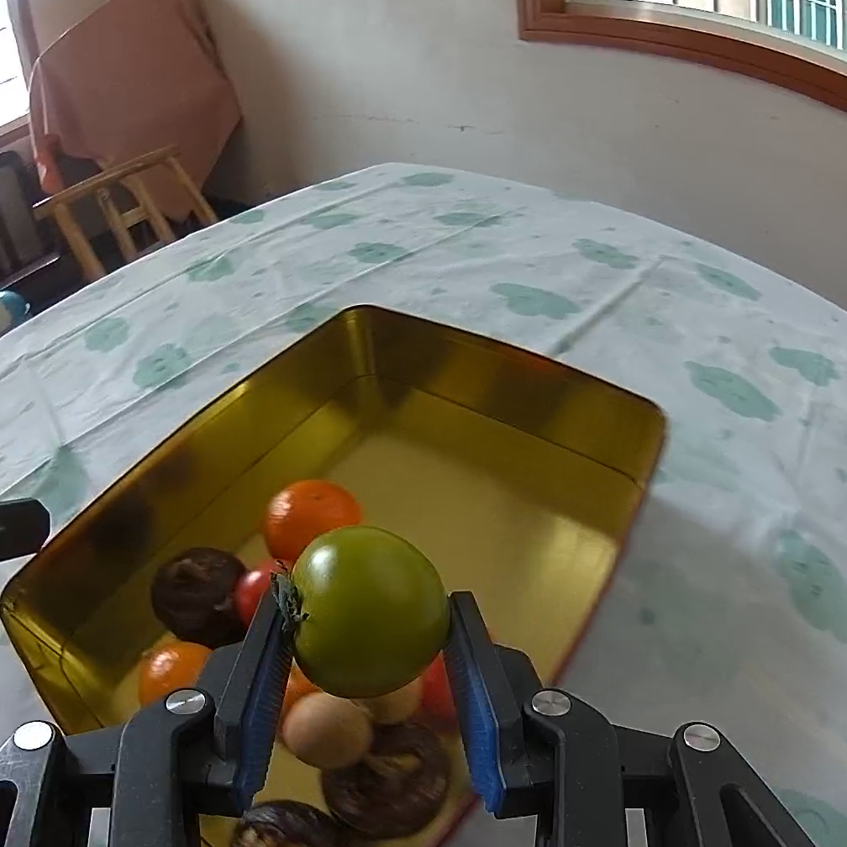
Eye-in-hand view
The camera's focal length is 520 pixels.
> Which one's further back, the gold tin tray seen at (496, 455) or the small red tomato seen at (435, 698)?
the gold tin tray
